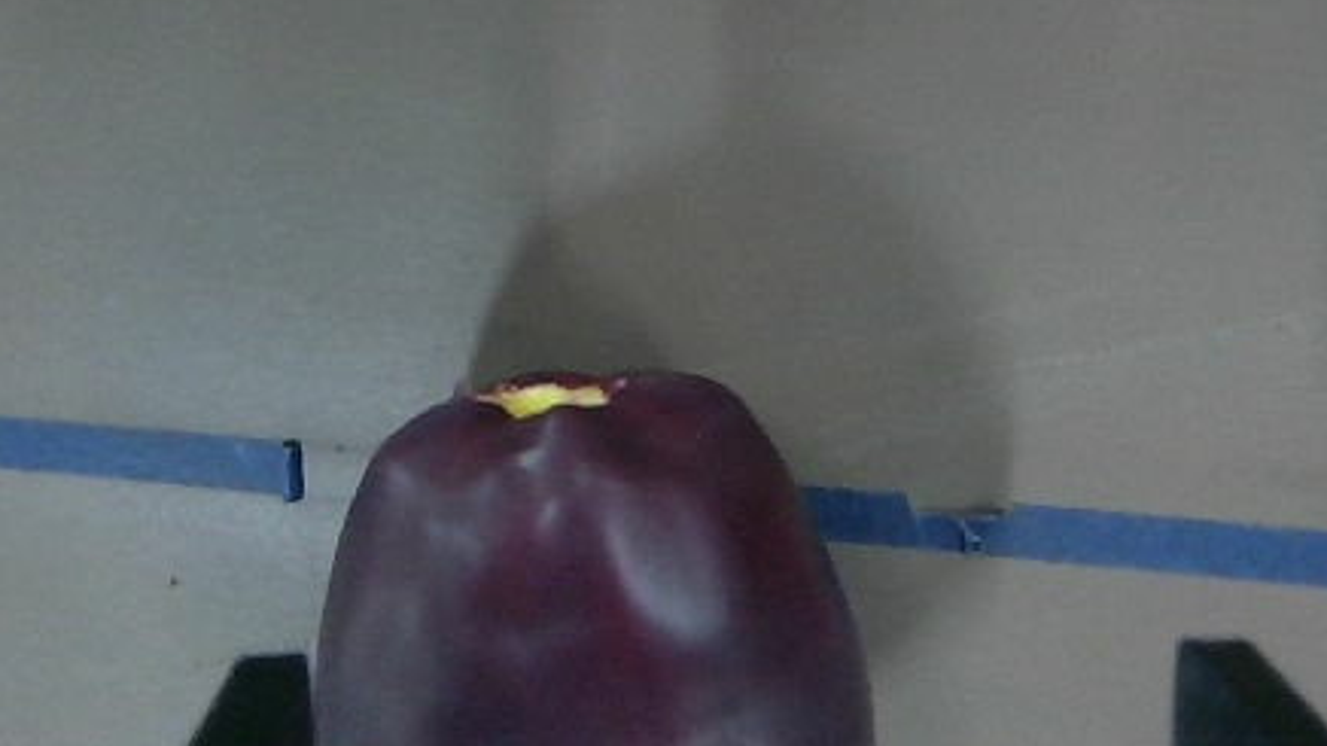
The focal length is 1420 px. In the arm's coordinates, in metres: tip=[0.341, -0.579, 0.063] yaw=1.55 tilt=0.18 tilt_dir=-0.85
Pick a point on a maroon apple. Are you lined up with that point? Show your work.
Maroon apple: at (595, 689)
Spot straight below the gripper: (740, 619)
Offset right in the image ≈ -0.018 m
Offset up in the image ≈ -0.007 m
Image right, in the arm's axes = (cos(yaw), sin(yaw)) = (cos(1.55), sin(1.55)) = (0.021, 1.000)
Image up, in the arm's axes = (-sin(yaw), cos(yaw)) = (-1.000, 0.021)
Move = offset right × image right + offset up × image up = -0.018 × (0.021, 1.000) + (-0.007) × (-1.000, 0.021) = (0.007, -0.018) m
Goal = tip + move = (0.341, -0.579) + (0.007, -0.018) = (0.348, -0.597) m
Distance to move = √(0.007² + (-0.018)²) = 0.019 m
Lined up (within 0.02 m)? 0.019 < 0.02, so yes
